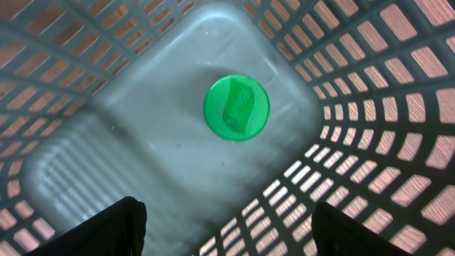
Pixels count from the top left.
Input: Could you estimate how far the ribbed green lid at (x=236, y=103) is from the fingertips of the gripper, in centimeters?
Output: 13.9
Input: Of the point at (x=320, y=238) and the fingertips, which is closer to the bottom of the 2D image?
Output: the point at (x=320, y=238)
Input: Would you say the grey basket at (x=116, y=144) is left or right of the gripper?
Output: left
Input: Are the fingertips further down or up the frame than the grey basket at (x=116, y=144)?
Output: down
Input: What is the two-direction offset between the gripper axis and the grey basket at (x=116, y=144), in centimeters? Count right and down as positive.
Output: (-14.5, 7.8)
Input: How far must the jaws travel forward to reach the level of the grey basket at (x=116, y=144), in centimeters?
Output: 18.8
